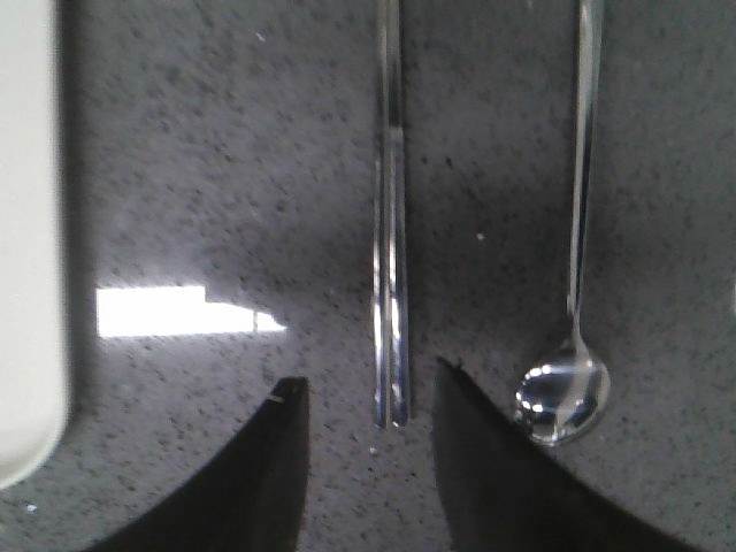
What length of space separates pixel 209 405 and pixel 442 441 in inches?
5.02

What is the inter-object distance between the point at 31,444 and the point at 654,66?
0.871 feet

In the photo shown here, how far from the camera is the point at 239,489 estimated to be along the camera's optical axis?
74mm

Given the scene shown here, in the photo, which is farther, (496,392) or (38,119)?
(496,392)

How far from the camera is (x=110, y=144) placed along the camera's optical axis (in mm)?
198

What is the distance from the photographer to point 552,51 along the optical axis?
0.687 ft

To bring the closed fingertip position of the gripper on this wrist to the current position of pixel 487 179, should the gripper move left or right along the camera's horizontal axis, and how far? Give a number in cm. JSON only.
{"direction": "right", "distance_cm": 4.3}

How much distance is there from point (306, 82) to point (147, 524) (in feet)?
0.544

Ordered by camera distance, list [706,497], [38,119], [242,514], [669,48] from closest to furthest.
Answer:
[242,514], [38,119], [669,48], [706,497]

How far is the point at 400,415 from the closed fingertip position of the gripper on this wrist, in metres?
0.107

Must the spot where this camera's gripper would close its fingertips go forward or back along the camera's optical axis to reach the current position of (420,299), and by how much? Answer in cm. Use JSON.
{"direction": "forward", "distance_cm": 9.9}

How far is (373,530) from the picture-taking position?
225 mm

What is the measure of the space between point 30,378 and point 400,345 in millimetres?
133

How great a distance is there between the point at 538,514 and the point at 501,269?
154mm

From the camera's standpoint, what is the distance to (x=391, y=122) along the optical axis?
0.206 meters

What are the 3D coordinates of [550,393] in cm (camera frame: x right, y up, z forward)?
(7.2, -5.1, 22.1)

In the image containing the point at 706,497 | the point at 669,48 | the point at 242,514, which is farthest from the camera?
the point at 706,497

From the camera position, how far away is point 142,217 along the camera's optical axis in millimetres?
202

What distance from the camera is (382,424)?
21.9cm

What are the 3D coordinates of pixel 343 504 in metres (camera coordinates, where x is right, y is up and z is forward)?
(-0.008, -0.094, 0.222)

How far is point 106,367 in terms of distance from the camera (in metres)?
0.207

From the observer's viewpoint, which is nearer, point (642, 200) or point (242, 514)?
point (242, 514)

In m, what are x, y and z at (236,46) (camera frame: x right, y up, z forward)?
(-0.045, 0.076, 0.199)

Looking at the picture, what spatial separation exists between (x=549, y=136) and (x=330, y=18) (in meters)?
0.090

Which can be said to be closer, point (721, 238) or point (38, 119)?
point (38, 119)

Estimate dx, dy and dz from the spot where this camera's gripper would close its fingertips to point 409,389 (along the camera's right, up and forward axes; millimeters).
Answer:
(15, -17, 102)

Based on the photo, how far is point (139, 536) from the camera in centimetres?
6.4
